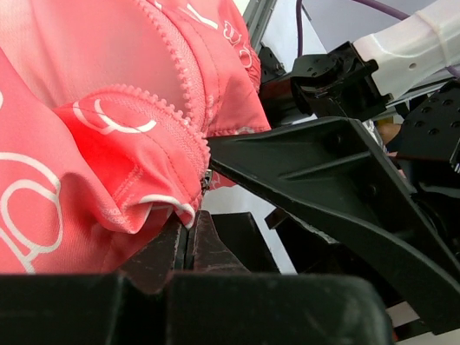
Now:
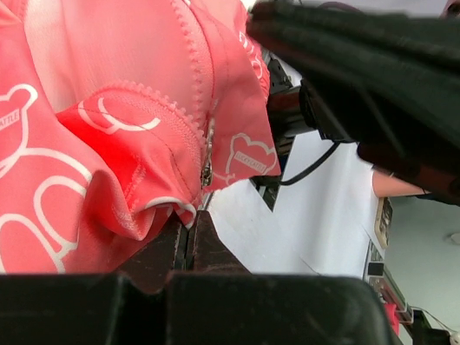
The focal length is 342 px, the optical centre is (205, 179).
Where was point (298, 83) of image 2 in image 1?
[291, 71]
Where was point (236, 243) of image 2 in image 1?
hidden
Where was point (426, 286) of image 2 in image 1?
hidden
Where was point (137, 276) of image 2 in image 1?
on the gripper
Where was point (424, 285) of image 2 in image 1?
hidden
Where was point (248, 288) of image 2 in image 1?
on the gripper
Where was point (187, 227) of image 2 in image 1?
on the gripper
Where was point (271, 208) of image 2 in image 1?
hidden
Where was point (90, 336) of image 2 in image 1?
on the gripper
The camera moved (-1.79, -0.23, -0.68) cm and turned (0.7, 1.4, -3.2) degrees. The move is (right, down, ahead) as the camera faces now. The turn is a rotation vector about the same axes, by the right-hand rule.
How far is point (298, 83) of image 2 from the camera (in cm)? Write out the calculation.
Match in image 1: (291, 71)
Lens distortion: small
Without the rotation = (291, 71) rotated by (-0.7, -1.4, 3.2) degrees = (288, 81)
Disparity in x = 288 - 298 = -10 px
Pixels from centre = 288 - 205 = 83 px
Depth = (focal length * move right - pixels from centre * move ahead) / disparity = (342 * (-1.79) - 83 * (-0.68)) / (-10) = (-612.18 - (-56.44)) / (-10) = -555.74 / (-10) = 55.6 cm
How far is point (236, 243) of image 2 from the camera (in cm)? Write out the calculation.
Match in image 1: hidden, so can't triangulate
Depth by eye ≈ 39.6 cm
